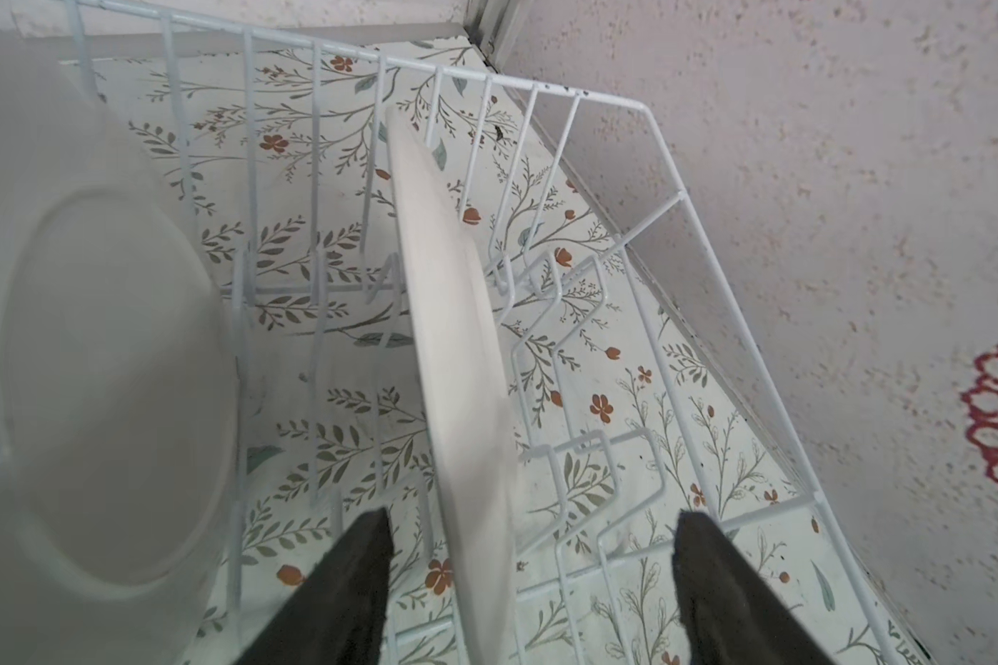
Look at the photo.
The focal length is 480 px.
Query: Estimate from the photo: is the plate at (442, 351) within 0.057 metres of the gripper's fingertips in a straight line?
a: No
b: Yes
Result: b
Query: Thinking about the plate at (442, 351), would the dish rack at (528, 273) need to go farther away from the camera or closer to the camera to end up in the same spot?
a: closer
b: farther
Result: a
